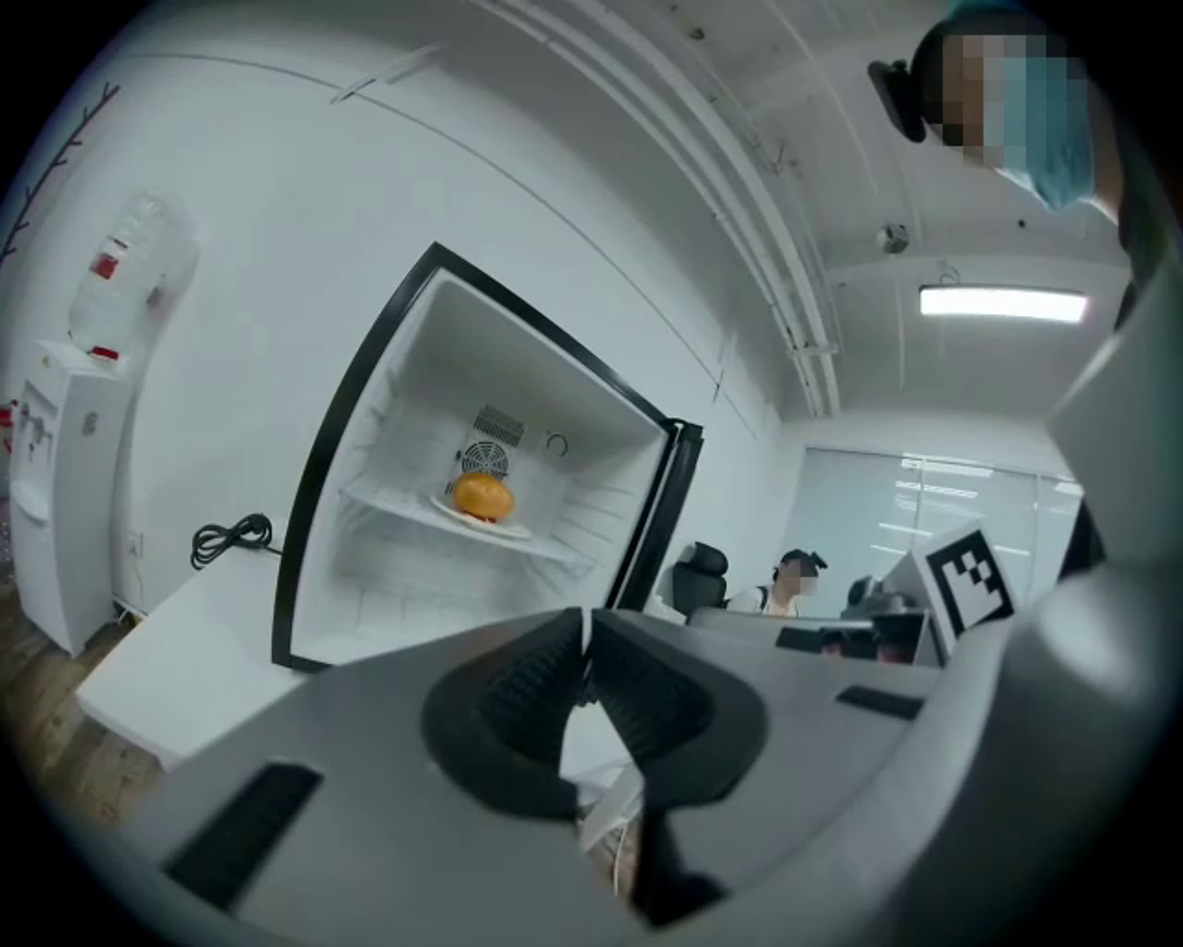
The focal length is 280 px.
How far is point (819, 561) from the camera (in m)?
1.14
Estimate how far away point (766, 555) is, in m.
2.23
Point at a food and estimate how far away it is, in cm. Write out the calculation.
Location: (483, 496)
Opposite edges: (455, 486), (512, 507)
Apparent span = √((512 − 455)² + (507 − 486)²) = 61 px
Actual span ≈ 8.5 cm
Distance = focal length × actual span ÷ apparent span = 280 × 8.5 ÷ 61 = 39.0 cm
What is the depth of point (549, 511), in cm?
55.8
